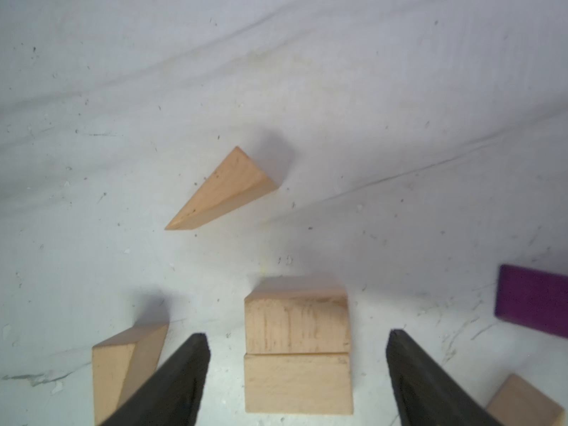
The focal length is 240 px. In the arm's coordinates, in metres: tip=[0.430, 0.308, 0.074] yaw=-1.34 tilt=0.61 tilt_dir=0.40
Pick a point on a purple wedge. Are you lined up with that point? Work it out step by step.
Purple wedge: at (566, 313)
Where the gripper would land if lowered vertically: (305, 316)
Gap right in the image ~ 0.134 m
Gap up in the image ~ 0.007 m
Image right, in the arm's axes = (cos(yaw), sin(yaw)) = (cos(-1.34), sin(-1.34)) = (0.229, -0.973)
Image up, in the arm's axes = (-sin(yaw), cos(yaw)) = (0.973, 0.229)
Move = gap right * image right + gap up * image up = 0.134 * (0.229, -0.973) + 0.007 * (0.973, 0.229) = (0.037, -0.129) m
Target = tip + move = (0.430, 0.308) + (0.037, -0.129) = (0.467, 0.179) m
Length of the move = sqrt(0.037**2 + (-0.129)**2) = 0.134 m
Lined up (within 0.02 m)? 0.134 >= 0.02, so no
